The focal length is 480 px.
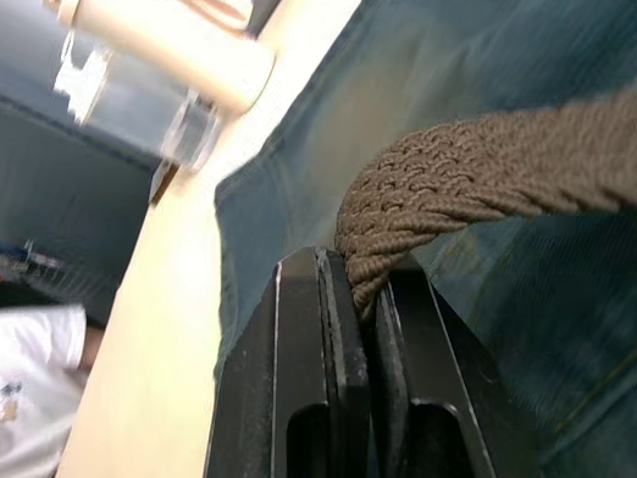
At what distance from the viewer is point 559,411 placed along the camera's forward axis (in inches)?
3.61

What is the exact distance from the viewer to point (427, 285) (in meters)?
0.070

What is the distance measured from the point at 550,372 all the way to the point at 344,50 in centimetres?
29.1

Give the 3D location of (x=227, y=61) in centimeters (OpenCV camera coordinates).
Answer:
(-8.8, -17.0, 46.2)

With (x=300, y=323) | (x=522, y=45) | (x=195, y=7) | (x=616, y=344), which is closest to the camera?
(x=300, y=323)

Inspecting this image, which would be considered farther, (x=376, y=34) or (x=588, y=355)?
(x=376, y=34)

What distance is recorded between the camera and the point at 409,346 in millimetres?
62

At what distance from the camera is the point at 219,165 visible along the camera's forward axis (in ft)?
1.684

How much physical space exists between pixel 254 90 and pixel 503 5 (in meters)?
0.335

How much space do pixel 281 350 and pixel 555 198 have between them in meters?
0.041

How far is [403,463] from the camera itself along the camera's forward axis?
0.061m

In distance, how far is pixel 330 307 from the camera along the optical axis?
0.219ft

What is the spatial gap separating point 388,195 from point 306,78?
12.86 inches

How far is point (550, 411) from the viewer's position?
0.093 m

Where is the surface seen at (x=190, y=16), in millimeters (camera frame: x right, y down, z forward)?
(-117, -203, 439)

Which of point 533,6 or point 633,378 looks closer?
point 633,378

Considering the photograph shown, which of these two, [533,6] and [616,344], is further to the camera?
[533,6]

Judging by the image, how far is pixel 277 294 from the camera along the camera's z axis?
0.226ft

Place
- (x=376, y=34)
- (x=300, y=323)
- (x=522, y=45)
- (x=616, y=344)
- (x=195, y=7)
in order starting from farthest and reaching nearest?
(x=195, y=7)
(x=376, y=34)
(x=522, y=45)
(x=616, y=344)
(x=300, y=323)

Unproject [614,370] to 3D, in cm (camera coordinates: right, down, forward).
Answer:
(5.5, 2.4, 8.7)

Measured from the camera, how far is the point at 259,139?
0.424m

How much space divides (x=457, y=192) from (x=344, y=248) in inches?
0.80
